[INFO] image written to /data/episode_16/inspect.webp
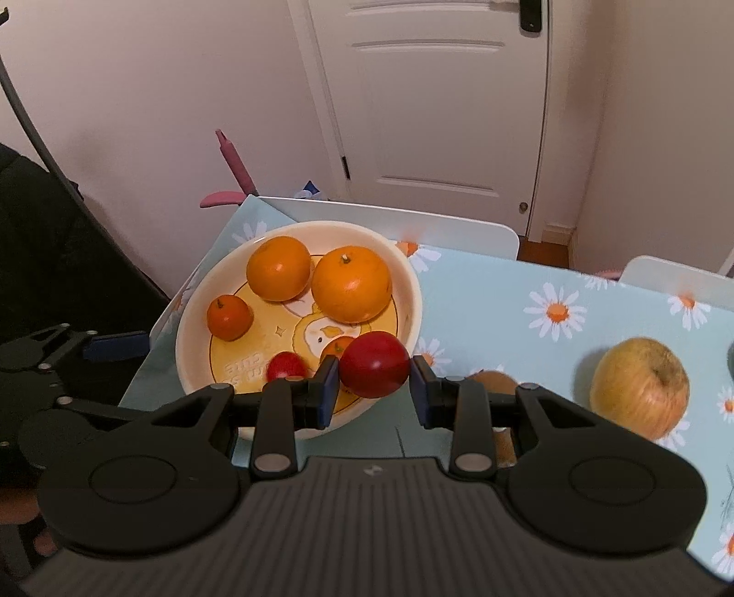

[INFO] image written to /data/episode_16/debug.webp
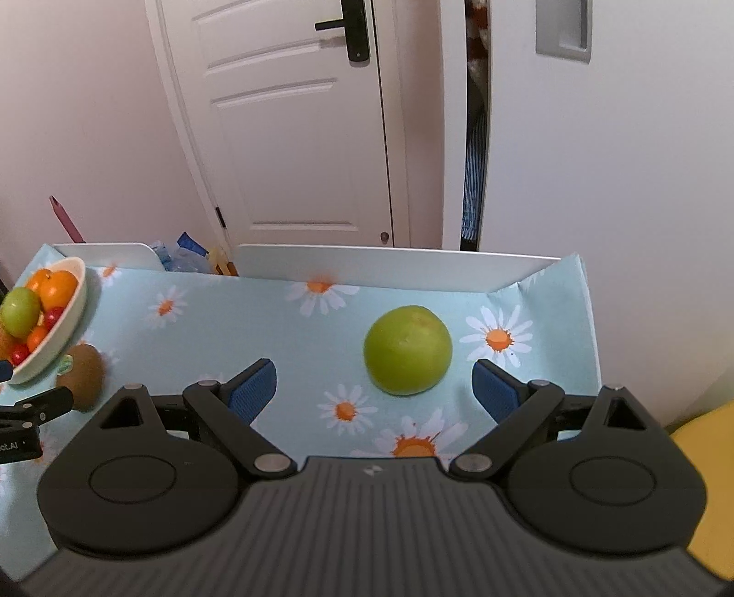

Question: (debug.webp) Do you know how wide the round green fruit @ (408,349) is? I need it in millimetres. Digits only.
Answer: 55

